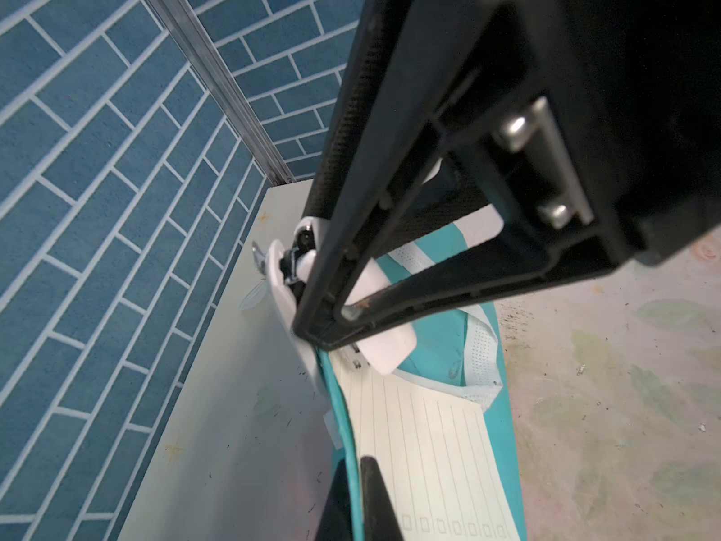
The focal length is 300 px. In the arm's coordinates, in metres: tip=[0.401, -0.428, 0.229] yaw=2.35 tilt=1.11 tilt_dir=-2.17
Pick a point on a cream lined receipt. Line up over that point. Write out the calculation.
Cream lined receipt: at (435, 445)
Going straight down, the gripper lands at: (447, 494)
Gap right in the image ≈ 0.018 m, ignoring height (the point only appears left of the landing spot because of the viewpoint)
Gap up in the image ≈ 0.010 m
Image right, in the arm's axes = (cos(yaw), sin(yaw)) = (cos(2.35), sin(2.35)) = (-0.703, 0.711)
Image up, in the arm's axes = (-sin(yaw), cos(yaw)) = (-0.711, -0.703)
Move = gap right * image right + gap up * image up = 0.018 * (-0.703, 0.711) + 0.010 * (-0.711, -0.703) = (-0.020, 0.006) m
Goal = tip + move = (0.401, -0.428) + (-0.020, 0.006) = (0.381, -0.422) m
Distance to move = sqrt((-0.020)^2 + 0.006^2) = 0.021 m
Lined up before moving (within 0.02 m)? 0.021 >= 0.02, so no
